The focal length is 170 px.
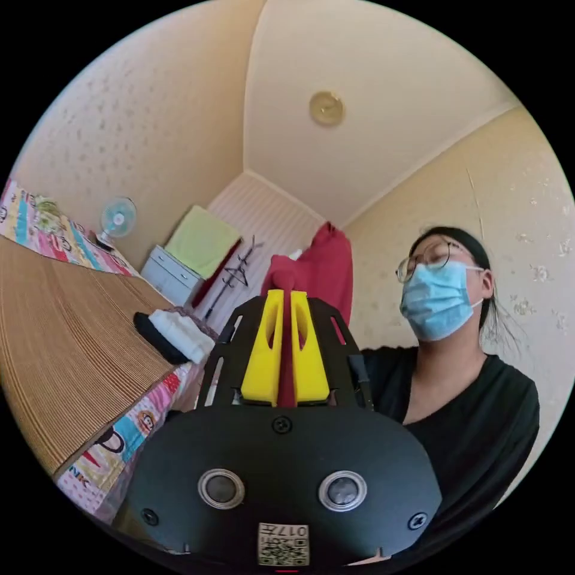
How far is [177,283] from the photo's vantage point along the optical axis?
2.050 metres

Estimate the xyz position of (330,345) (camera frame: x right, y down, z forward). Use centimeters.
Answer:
(2.1, 2.6, 8.0)

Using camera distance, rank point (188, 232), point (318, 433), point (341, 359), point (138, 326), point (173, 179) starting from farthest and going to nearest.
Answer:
point (188, 232)
point (173, 179)
point (138, 326)
point (341, 359)
point (318, 433)

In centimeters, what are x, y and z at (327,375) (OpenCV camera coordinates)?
(1.6, 3.6, 6.7)

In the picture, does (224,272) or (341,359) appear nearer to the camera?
(341,359)

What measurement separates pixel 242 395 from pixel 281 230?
305.8 cm

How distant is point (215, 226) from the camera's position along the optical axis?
2.335 meters

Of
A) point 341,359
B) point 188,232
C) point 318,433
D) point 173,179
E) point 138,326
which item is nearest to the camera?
point 318,433

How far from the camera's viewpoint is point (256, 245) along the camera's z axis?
9.019 ft

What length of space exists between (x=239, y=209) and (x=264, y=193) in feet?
1.892

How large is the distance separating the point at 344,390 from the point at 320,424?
20 mm

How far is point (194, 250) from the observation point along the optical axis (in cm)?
224.2

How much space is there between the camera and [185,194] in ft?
6.343

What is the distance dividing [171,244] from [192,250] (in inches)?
14.65

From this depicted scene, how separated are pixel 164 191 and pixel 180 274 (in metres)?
1.133

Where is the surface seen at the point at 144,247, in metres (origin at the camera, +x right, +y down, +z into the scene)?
(-1.967, -0.621, 1.734)

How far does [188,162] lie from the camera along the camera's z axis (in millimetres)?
1568

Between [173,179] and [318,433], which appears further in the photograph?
[173,179]

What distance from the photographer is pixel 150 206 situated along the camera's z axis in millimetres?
1480

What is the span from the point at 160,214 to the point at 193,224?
1.886 ft

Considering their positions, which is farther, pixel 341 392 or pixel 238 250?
pixel 238 250

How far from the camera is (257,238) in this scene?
2.765 metres

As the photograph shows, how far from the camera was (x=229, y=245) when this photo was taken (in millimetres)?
2402
